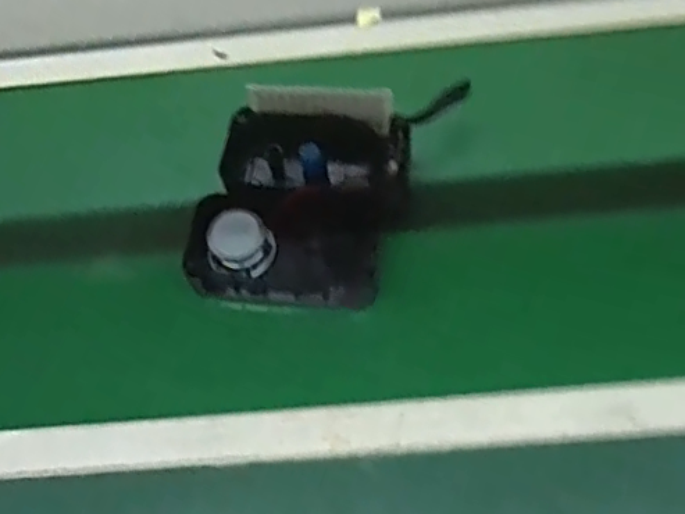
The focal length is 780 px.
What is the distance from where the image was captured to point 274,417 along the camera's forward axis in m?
0.676

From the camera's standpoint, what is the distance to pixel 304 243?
73.5cm

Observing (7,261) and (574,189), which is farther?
(7,261)

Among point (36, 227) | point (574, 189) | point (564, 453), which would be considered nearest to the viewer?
point (564, 453)

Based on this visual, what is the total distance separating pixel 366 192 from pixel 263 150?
0.113 m

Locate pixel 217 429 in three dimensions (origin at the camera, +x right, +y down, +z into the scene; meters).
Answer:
(-0.109, 0.151, 0.678)

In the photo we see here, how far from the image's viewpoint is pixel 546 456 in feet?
2.087

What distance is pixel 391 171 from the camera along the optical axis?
28.75 inches

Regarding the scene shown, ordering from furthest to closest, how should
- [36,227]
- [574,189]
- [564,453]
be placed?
[36,227]
[574,189]
[564,453]

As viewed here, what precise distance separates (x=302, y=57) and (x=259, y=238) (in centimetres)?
27.8

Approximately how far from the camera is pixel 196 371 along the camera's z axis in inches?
36.14

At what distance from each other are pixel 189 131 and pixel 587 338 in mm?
512

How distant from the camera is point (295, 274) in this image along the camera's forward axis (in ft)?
2.411

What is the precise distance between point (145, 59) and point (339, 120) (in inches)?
10.91

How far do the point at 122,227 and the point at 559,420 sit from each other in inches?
20.22

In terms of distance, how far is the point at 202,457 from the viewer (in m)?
0.666

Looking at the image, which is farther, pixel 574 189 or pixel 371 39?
pixel 371 39

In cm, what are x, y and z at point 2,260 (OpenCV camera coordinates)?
(-38.6, 0.4, 87.4)

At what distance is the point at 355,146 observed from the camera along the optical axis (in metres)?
0.753

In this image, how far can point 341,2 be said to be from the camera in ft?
2.873

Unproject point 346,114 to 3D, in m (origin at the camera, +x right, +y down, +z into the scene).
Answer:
(0.004, -0.138, 0.752)

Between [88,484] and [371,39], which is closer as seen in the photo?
[88,484]

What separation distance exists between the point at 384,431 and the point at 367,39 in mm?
452
